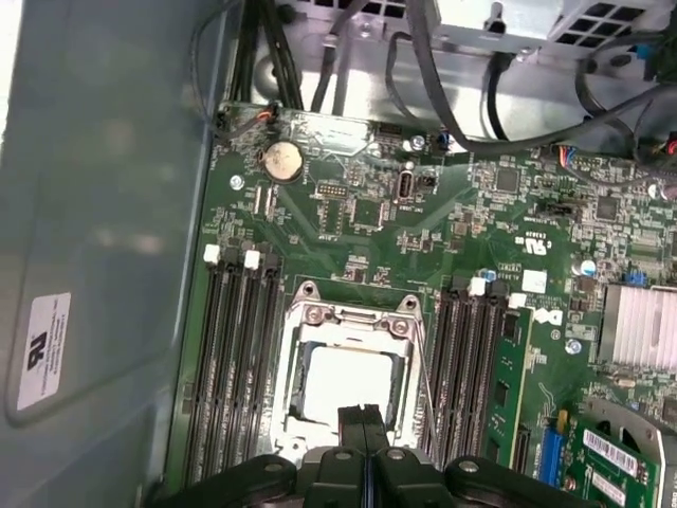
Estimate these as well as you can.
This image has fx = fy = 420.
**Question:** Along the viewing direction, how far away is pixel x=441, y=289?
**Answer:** Maybe 22.7 centimetres.

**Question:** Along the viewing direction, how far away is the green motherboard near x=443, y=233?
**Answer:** Maybe 22.9 centimetres.

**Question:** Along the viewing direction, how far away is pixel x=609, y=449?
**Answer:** Maybe 18.3 centimetres.

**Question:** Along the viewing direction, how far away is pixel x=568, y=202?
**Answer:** Maybe 23.1 centimetres.

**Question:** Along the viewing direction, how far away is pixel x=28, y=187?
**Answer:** Maybe 10.0 centimetres.

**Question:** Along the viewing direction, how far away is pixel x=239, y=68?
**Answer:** Maybe 24.2 centimetres.

